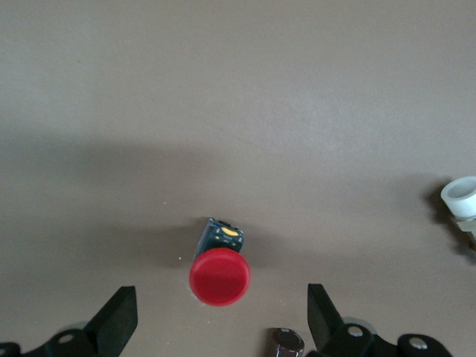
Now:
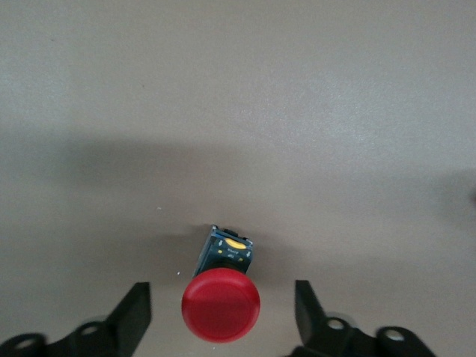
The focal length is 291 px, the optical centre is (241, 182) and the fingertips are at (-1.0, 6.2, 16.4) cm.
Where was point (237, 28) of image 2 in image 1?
[232, 54]
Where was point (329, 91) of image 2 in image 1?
[307, 108]
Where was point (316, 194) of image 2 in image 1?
[296, 193]
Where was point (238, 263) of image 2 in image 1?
[232, 247]
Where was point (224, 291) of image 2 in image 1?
[223, 265]
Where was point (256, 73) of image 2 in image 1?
[247, 92]
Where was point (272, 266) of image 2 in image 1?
[258, 251]
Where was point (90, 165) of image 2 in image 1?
[106, 166]
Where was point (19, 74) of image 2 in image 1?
[48, 89]
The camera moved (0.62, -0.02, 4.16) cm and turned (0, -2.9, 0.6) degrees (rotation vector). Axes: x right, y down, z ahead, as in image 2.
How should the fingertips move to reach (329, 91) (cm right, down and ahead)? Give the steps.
Match in image 1: (307, 108)
Lens distortion: small
With the camera's turn undone = (307, 108) rotated by (0, 2.9, -0.6) degrees = (322, 106)
Parallax in y = 106 − 91 = 15 px
Pixels from centre = 106 − 182 = -76 px
Depth = (focal length × move down − pixels from centre × move ahead) ÷ parallax = (291 × (-0.02) − (-76) × 4.16) ÷ 15 = (-5.82 − (-316.16)) ÷ 15 = 310.34 ÷ 15 = 20.7 cm
Right of the camera = (x − centre x) × depth ÷ focal length = (329 − 241) × 20.7 ÷ 291 = 6.3 cm
Down from the camera = (y − centre y) × depth ÷ focal length = (91 − 182) × 20.7 ÷ 291 = -6.5 cm
Offset = (right, down, depth) − fingertips = (6.3, -6.5, 20.7) − (-1.0, 6.2, 16.4) = (7.3, -12.7, 4.3) cm
Is that point where the fingertips would close? no
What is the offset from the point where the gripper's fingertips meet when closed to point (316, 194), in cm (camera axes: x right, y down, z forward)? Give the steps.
Match in image 1: (296, 193)
Lens distortion: small
With the camera's turn undone = (296, 193) rotated by (0, 2.9, -0.6) degrees = (312, 192)
Parallax in x = 312 − 316 = -4 px, too small to triangulate
Depth by eye ≈ 20.9 cm
Right of the camera = (x − centre x) × depth ÷ focal length = (316 − 241) × 20.9 ÷ 291 = 5.4 cm
Down from the camera = (y − centre y) × depth ÷ focal length = (194 − 182) × 20.9 ÷ 291 = 0.9 cm
Offset = (right, down, depth) − fingertips = (5.4, 0.9, 20.9) − (-1.0, 6.2, 16.4) = (6.4, -5.3, 4.5) cm
Is that point where the fingertips would close? no
